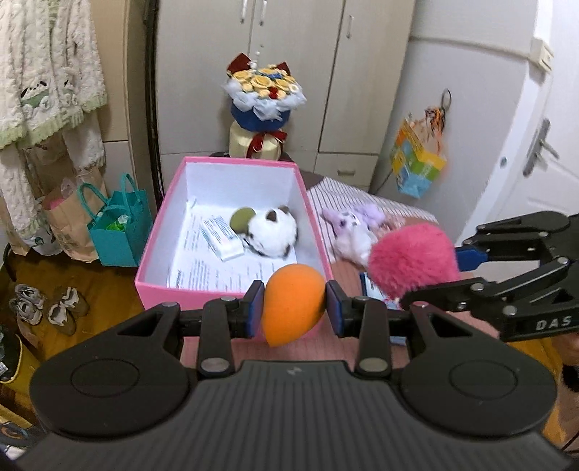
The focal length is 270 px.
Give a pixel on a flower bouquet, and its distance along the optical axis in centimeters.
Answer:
(263, 94), 73.9 centimeters

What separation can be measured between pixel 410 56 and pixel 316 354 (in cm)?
129.4

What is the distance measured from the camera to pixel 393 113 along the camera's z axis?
1.189m

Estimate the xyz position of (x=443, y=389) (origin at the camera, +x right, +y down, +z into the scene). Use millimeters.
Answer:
(35, 38, 46)

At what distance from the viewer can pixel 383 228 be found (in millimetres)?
484

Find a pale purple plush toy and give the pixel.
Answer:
(353,226)

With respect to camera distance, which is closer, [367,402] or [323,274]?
[367,402]

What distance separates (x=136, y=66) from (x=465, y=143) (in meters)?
1.366

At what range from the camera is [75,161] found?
34.57 inches

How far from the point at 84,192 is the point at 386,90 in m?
1.386

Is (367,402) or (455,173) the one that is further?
(455,173)

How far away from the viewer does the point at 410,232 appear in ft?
0.527

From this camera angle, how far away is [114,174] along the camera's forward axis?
110.0cm

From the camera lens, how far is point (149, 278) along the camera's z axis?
0.263 meters

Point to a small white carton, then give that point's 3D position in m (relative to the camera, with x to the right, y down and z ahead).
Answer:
(222, 237), at (-0.111, 0.024, 0.421)

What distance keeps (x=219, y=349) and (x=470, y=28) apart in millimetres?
1133

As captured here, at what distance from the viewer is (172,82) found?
0.848m

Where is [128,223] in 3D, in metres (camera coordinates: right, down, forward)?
(-0.602, 0.003, 0.860)

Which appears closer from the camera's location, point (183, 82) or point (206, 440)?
point (206, 440)

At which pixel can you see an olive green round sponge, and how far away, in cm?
(241,219), 45.0 cm

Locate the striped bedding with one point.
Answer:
(398, 210)

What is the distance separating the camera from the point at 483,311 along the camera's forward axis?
0.364ft

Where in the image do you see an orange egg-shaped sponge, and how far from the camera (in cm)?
[292, 304], 13.3 cm
